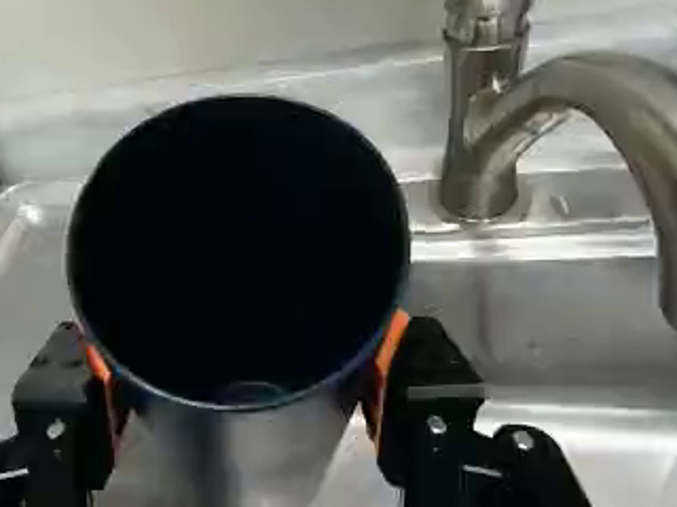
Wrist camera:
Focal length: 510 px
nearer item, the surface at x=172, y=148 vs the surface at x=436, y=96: The surface at x=172, y=148.
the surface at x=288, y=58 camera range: 43.9 cm.
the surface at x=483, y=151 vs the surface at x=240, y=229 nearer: The surface at x=240, y=229.
